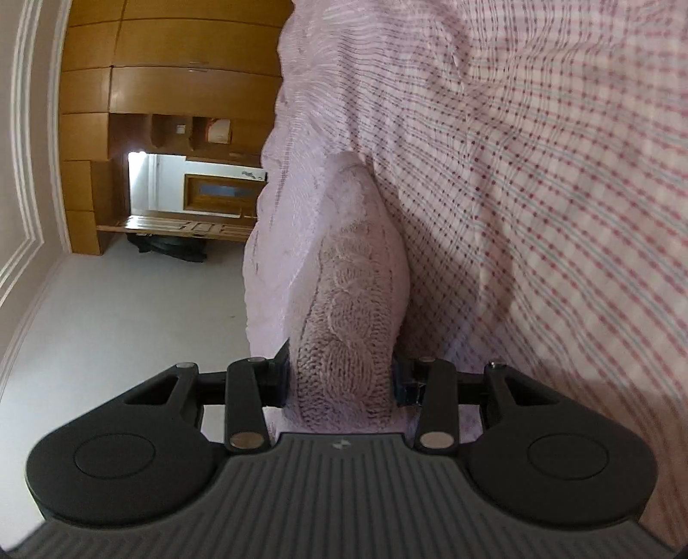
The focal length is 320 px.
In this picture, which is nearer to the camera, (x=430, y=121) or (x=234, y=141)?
(x=430, y=121)

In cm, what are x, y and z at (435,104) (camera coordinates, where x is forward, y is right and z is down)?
(16.6, 5.8, -10.1)

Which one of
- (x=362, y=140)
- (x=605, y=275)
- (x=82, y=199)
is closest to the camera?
(x=605, y=275)

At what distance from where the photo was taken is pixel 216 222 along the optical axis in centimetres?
319.7

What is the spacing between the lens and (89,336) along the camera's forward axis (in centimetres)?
201.9

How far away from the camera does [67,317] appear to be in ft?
6.72

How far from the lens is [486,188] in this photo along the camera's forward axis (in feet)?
0.43

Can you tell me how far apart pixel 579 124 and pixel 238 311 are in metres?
2.92

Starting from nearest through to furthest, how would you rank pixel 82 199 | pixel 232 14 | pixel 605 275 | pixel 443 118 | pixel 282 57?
pixel 605 275, pixel 443 118, pixel 282 57, pixel 232 14, pixel 82 199

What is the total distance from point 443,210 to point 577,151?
85mm

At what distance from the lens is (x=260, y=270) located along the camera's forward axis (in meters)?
1.14

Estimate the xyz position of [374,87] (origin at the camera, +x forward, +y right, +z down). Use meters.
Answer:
(0.259, 0.033, -0.172)

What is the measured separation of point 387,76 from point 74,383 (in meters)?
2.65

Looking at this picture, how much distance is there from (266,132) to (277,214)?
2.02 metres

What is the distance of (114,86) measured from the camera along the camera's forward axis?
72.98 inches

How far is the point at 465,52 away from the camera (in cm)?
13.6

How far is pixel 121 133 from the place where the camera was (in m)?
2.34

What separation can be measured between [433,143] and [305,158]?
16.32 inches

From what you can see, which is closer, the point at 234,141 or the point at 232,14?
the point at 232,14

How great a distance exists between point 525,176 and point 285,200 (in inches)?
26.24

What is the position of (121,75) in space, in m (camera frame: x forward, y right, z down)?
(1.813, -1.821, -1.654)

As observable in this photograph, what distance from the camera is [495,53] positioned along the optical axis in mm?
116

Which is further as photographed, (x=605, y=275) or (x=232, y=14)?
(x=232, y=14)
